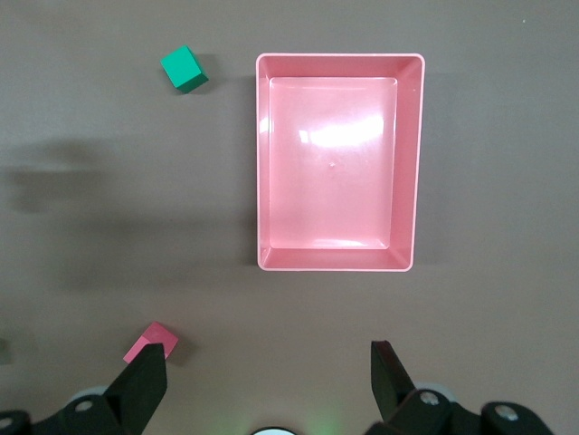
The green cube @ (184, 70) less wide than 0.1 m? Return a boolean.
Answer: True
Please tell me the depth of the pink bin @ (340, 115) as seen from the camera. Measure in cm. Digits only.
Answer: 59.9
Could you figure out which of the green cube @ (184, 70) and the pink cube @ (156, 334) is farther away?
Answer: pink cube
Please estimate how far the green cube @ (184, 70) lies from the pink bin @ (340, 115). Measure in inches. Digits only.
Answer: 10.4
